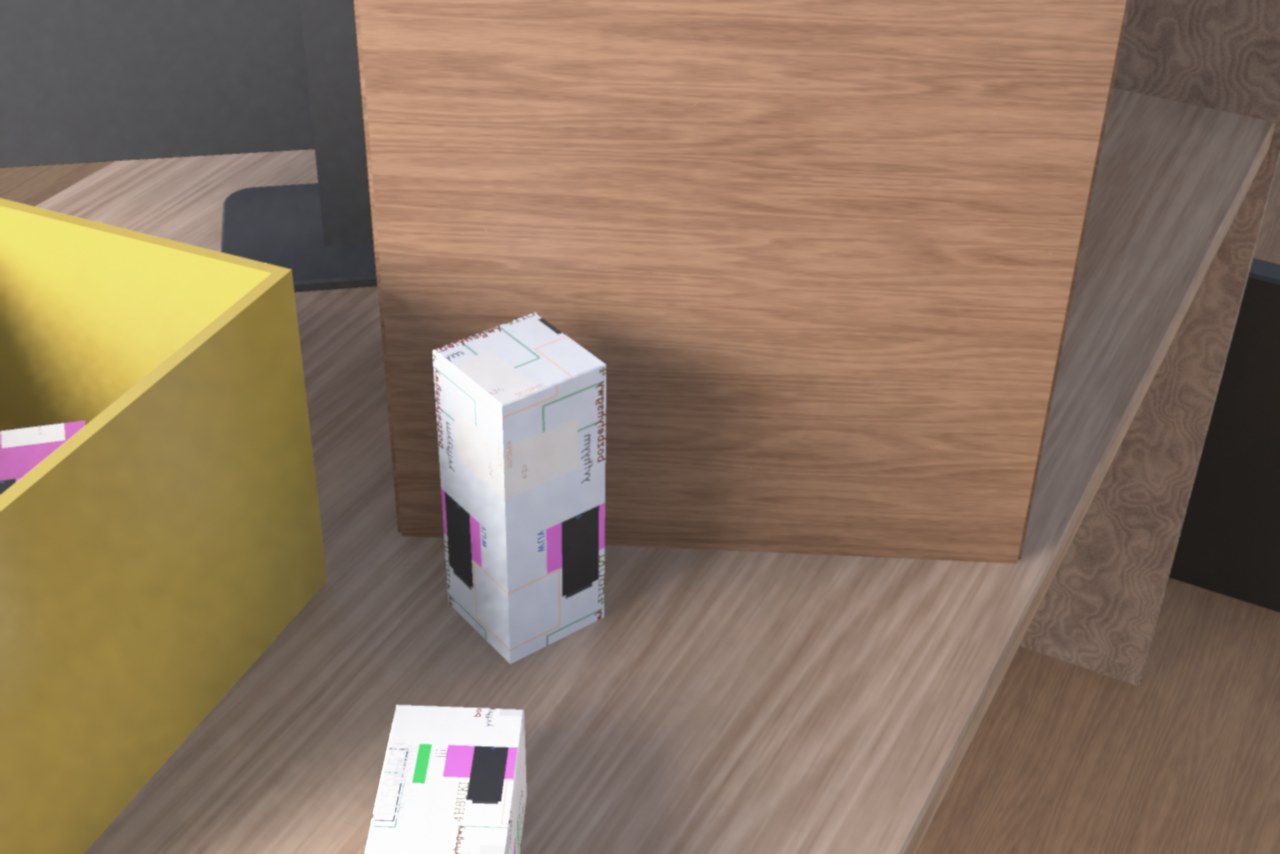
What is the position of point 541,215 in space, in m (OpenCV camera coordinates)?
(-0.055, -0.118, 0.929)

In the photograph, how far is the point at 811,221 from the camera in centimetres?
92.3

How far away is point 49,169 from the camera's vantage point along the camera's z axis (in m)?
3.093

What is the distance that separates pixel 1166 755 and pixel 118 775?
4.598 feet

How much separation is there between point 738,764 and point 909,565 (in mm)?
207

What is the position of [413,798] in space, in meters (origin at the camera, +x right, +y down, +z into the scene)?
(-0.109, 0.178, 0.802)

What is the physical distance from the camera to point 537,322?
0.933m

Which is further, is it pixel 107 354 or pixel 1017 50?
pixel 107 354

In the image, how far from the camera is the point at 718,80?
2.879 feet

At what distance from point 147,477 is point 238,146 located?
55.5cm

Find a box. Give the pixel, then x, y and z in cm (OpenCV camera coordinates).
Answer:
(522,483), at (-6.4, 3.1, 90.4)

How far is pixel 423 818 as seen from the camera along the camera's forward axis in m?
0.792

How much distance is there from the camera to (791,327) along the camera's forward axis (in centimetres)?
96.3

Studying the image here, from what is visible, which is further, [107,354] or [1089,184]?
[107,354]

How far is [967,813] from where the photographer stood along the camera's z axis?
1.859 m

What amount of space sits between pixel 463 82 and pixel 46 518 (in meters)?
0.312

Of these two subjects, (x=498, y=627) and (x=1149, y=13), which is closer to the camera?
(x=498, y=627)

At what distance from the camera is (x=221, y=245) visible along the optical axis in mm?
1352
